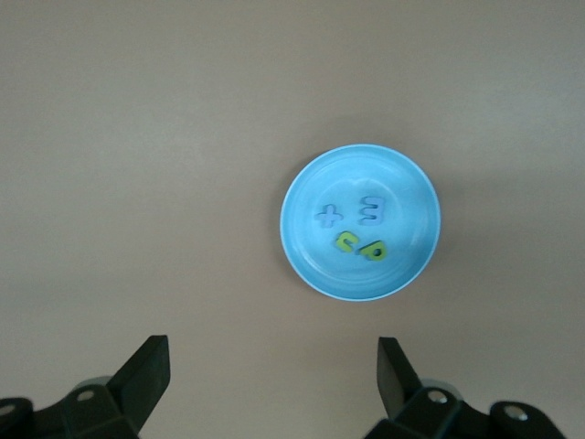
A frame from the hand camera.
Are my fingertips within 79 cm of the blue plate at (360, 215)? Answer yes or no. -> yes
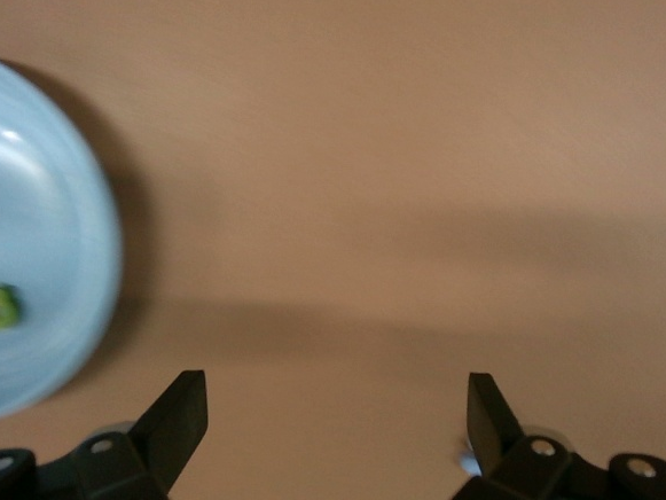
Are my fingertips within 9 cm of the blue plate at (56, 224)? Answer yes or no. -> no
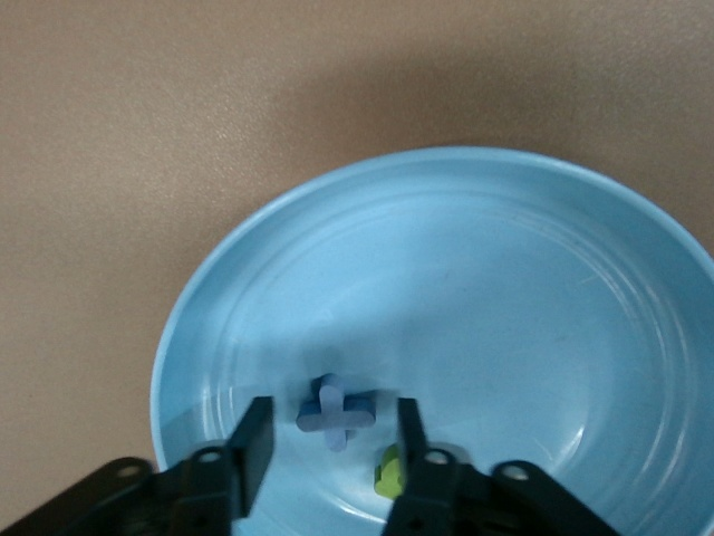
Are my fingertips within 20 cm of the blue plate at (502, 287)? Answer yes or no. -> yes
